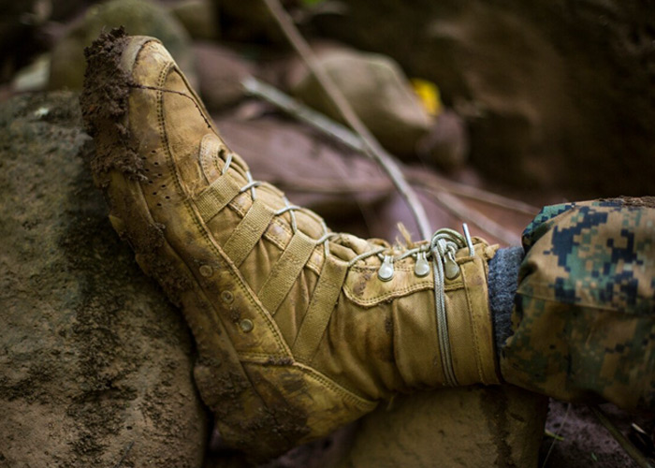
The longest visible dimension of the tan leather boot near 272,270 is 34.7 cm.
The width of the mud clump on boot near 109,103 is 3.3 cm.
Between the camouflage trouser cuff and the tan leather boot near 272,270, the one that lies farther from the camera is the tan leather boot.
